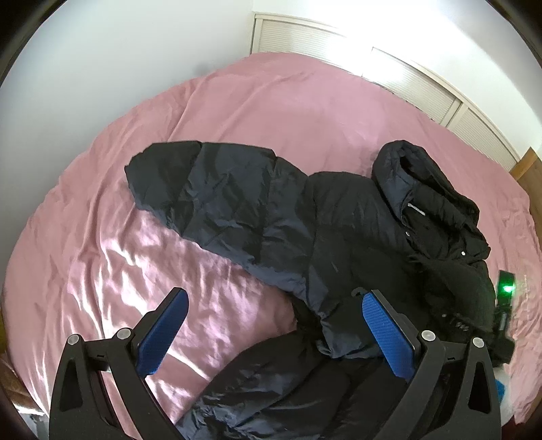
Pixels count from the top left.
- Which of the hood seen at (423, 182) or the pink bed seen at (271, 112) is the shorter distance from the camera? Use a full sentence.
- For the hood seen at (423, 182) versus the pink bed seen at (271, 112), closer to the camera is the hood.
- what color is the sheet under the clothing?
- the sheet is pink.
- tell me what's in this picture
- a dark hooded jacket is spread out on a bed sheet, with black gripper fingers showing at the bottom and another device at the right edge.
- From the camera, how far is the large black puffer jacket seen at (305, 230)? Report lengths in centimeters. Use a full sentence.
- The large black puffer jacket seen at (305, 230) lies at roughly 29 cm from the camera.
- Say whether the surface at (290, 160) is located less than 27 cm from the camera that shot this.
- No.
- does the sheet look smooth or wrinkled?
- it looks wrinkled, with lots of creases on the left side.
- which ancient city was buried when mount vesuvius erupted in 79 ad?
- pompeii was buried by that eruption, along with nearby towns like herculaneum.
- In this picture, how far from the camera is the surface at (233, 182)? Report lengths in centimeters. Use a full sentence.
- From the lens, the surface at (233, 182) is about 29 cm away.
